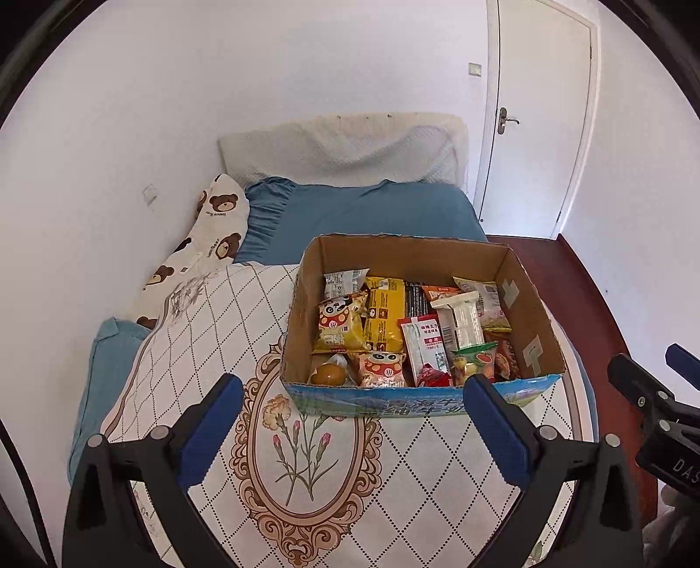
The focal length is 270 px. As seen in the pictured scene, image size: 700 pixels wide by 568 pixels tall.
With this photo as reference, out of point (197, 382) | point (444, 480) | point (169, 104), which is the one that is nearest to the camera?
point (444, 480)

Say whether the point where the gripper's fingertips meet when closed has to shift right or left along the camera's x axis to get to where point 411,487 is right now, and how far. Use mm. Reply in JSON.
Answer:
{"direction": "right", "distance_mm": 72}

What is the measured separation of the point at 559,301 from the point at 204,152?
7.846 ft

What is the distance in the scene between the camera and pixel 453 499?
0.236 m

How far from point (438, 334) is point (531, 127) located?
169.4 centimetres

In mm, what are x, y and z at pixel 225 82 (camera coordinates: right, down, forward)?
(-722, -1237, 1067)

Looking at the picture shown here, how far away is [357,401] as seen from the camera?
266 mm

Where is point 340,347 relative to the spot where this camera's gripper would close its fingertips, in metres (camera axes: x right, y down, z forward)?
(-0.014, 0.035, 0.226)

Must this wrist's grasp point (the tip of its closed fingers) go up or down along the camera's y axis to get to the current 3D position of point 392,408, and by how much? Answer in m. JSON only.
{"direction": "down", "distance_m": 0.092}

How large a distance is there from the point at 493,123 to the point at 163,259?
1956mm

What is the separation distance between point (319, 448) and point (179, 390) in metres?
0.256

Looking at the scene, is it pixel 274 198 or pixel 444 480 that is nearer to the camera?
pixel 444 480

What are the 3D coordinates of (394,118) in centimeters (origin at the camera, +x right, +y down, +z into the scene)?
(24.4, -97.4, 123.6)

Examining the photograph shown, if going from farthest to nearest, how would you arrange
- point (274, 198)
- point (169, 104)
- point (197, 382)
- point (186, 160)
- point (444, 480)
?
1. point (274, 198)
2. point (186, 160)
3. point (169, 104)
4. point (197, 382)
5. point (444, 480)

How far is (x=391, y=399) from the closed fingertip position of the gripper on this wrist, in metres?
0.152

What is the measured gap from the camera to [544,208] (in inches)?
61.90

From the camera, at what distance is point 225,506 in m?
0.256

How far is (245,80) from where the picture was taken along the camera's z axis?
107.7cm

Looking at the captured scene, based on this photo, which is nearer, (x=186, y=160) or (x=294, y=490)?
(x=294, y=490)

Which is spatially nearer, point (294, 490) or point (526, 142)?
point (294, 490)

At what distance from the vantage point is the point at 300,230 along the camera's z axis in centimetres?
124.7

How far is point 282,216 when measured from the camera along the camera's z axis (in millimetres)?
1333

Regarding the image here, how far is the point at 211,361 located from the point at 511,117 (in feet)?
6.043

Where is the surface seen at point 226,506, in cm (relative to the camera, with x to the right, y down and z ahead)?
(-17.0, 29.1, 25.5)

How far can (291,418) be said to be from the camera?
0.328 meters

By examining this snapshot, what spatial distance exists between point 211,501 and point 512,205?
7.045 feet

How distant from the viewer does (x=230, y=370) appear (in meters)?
0.376
